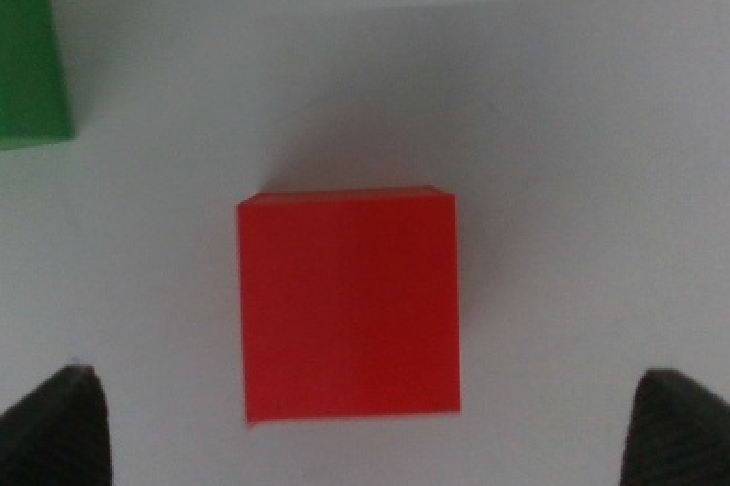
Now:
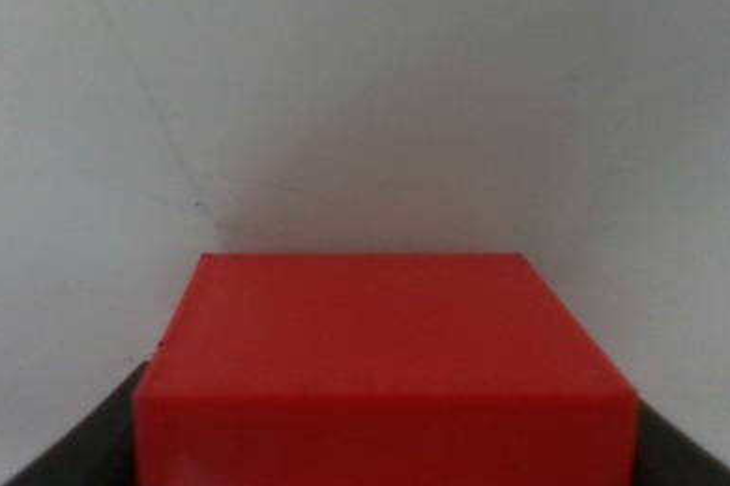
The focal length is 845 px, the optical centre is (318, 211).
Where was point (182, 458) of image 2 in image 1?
moved
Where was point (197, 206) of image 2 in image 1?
out of view
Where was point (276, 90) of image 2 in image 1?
out of view
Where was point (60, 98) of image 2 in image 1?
out of view
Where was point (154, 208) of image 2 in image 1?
out of view
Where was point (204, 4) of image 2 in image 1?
out of view
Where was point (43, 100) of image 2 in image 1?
out of view
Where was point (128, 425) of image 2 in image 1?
on the gripper
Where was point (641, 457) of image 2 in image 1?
on the gripper
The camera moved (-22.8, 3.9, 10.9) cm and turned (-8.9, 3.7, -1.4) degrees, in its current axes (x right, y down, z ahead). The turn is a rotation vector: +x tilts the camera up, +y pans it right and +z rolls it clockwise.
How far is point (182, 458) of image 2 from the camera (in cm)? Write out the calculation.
In image 1: it moved, so can't triangulate
Depth by eye ≈ 8.7 cm
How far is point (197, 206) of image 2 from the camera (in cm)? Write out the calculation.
In image 1: out of view, so can't triangulate
Depth by eye ≈ 13.6 cm
